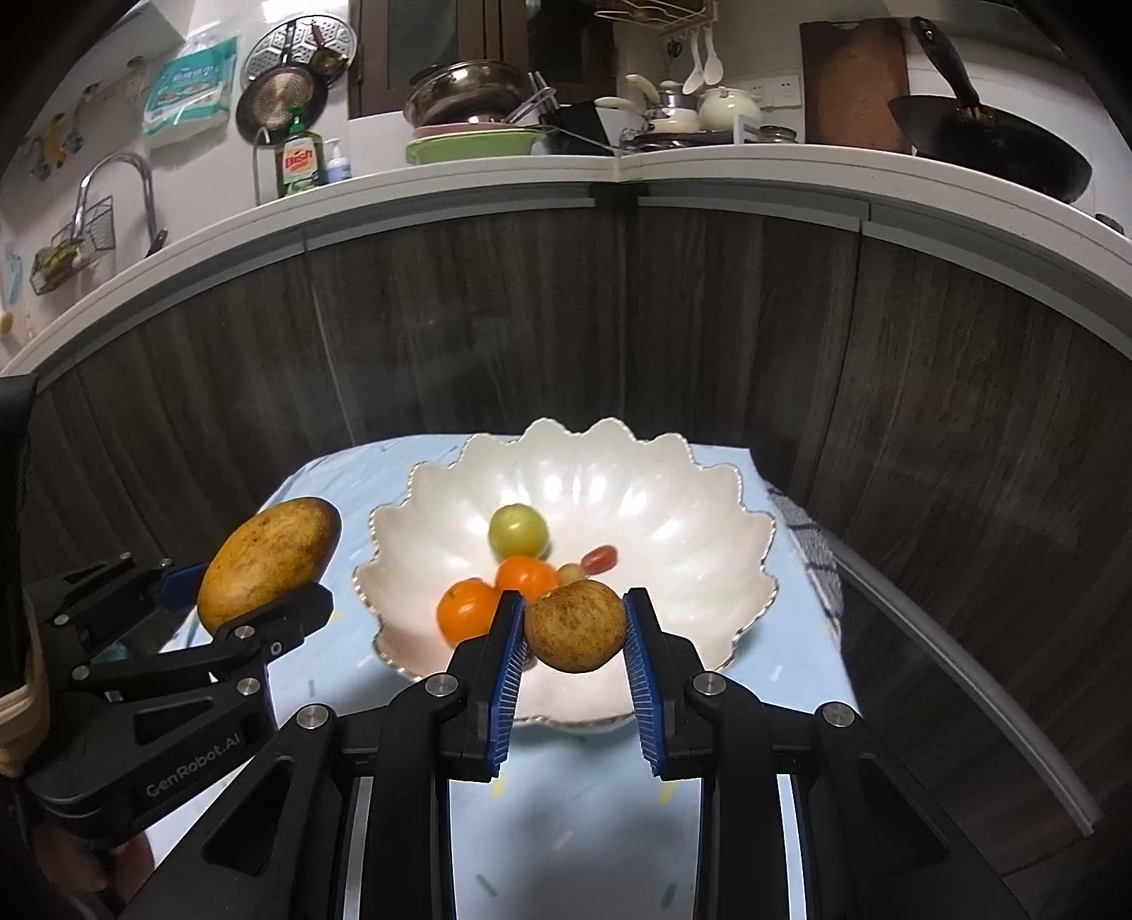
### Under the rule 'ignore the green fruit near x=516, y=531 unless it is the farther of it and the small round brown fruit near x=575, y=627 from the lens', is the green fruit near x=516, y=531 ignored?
no

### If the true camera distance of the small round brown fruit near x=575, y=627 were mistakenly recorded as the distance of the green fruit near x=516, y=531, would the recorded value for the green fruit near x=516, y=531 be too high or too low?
too low

